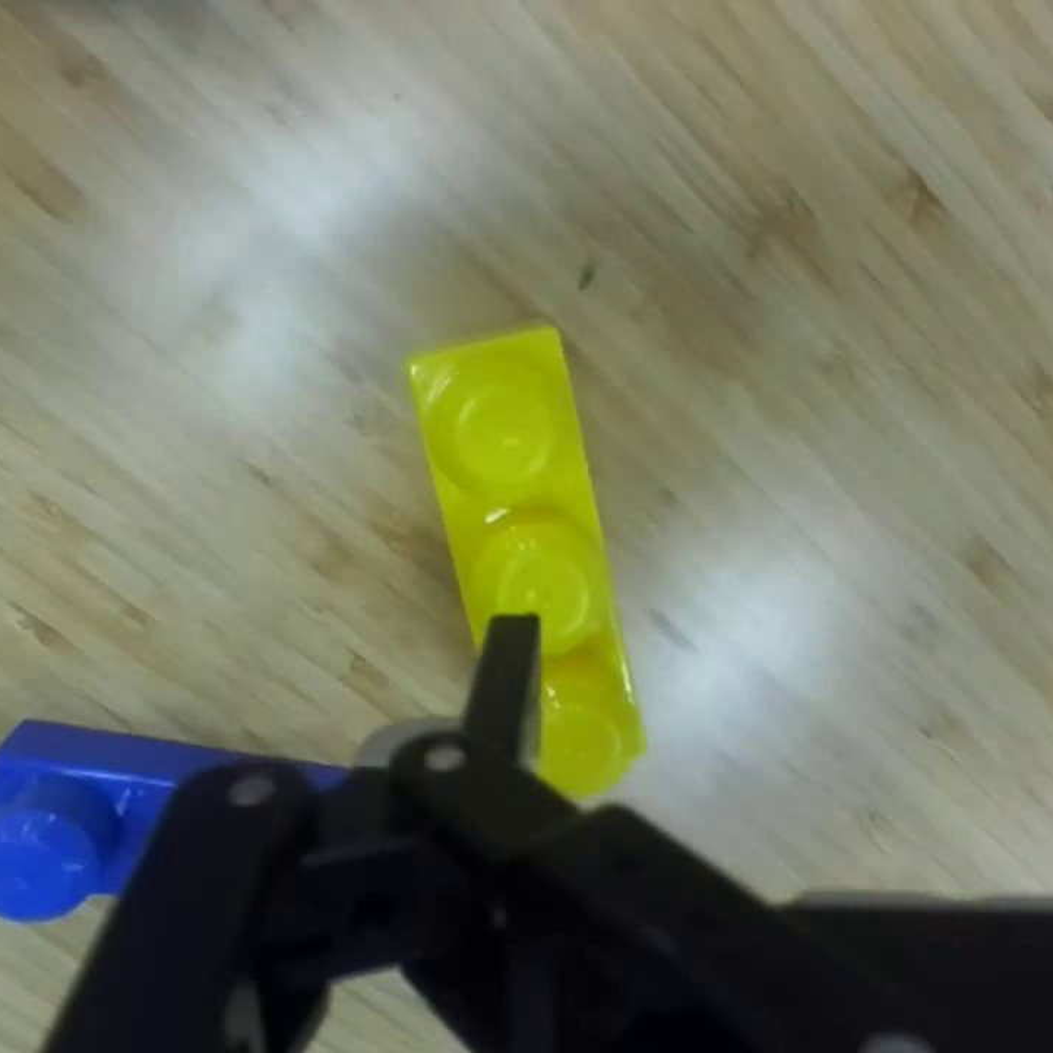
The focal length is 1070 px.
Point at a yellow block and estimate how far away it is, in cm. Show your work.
Position in the image: (509, 452)
Endpoints: (457, 587), (605, 551)
Size in pixels = sqrt((605 - 457)^2 + (587 - 551)^2) = 152 px
Actual size ≈ 2.9 cm
Depth = focal length * actual size / size in pixels = 1070 * 2.9 / 152 = 20.4 cm
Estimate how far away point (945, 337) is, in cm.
25.9
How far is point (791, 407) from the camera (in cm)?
25.6
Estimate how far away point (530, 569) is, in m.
0.198
